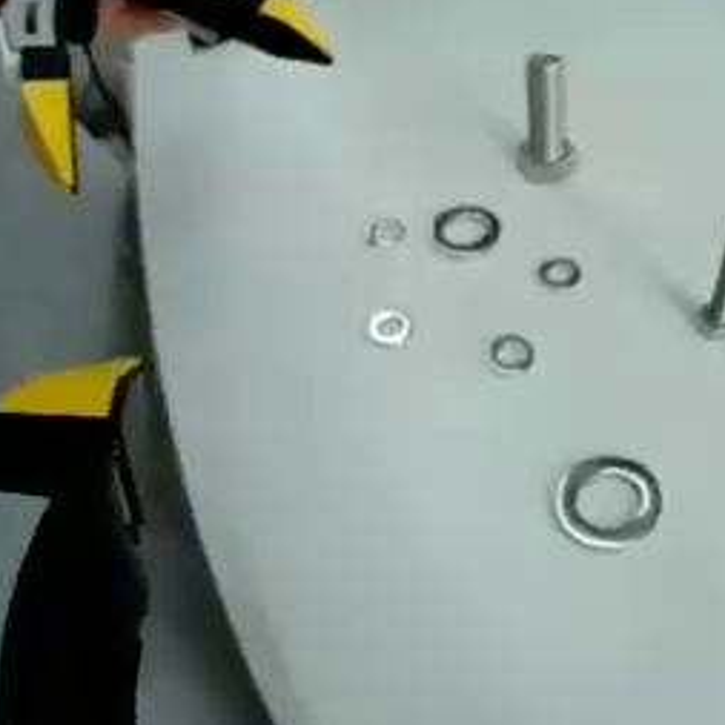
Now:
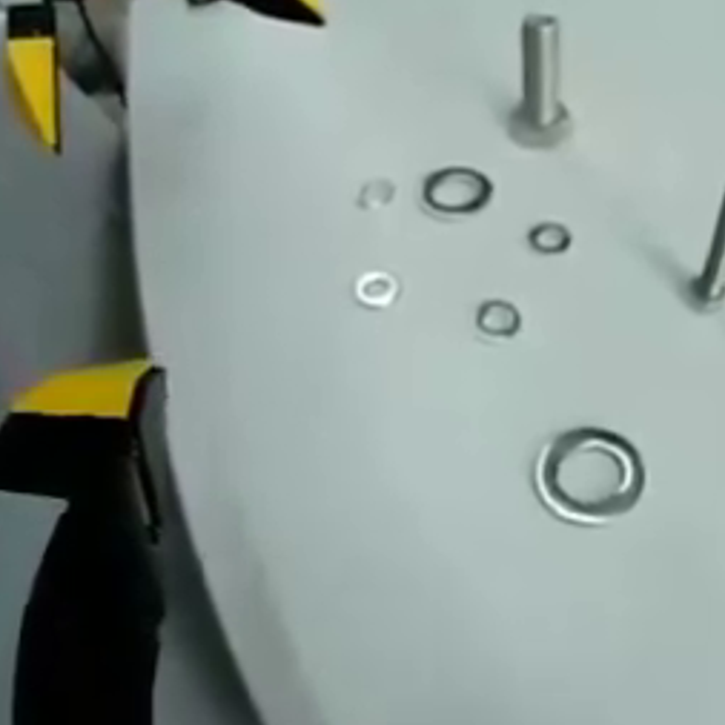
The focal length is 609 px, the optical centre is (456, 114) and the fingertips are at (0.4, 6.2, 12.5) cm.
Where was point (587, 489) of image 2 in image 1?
[605, 514]
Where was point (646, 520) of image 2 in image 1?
[662, 543]
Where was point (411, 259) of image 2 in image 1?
[423, 297]
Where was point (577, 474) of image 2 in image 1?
[595, 500]
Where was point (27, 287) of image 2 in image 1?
[40, 327]
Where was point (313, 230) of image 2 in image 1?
[324, 270]
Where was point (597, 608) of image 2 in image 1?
[617, 630]
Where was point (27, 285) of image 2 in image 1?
[40, 325]
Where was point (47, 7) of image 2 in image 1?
[60, 49]
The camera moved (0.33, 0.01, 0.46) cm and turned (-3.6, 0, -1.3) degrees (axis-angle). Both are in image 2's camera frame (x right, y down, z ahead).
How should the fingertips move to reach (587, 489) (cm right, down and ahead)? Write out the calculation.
Match in image 1: (605, 514)
Lens distortion: too large to triangulate
Depth by eye: about 16.8 cm
Right of the camera: about 4.3 cm
Down from the camera: about 12.2 cm
From the fingertips = (right, down, depth) - fingertips = (4.3, 12.2, 16.8) - (0.4, 6.2, 12.5) = (3.9, 6.0, 4.3) cm
Between the fingers? no
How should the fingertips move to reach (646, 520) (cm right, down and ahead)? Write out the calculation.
Match in image 1: (662, 543)
Lens distortion: too large to triangulate
Depth by eye: about 15.5 cm
Right of the camera: about 6.0 cm
Down from the camera: about 12.9 cm
From the fingertips = (right, down, depth) - fingertips = (6.0, 12.9, 15.5) - (0.4, 6.2, 12.5) = (5.6, 6.7, 3.0) cm
Between the fingers? no
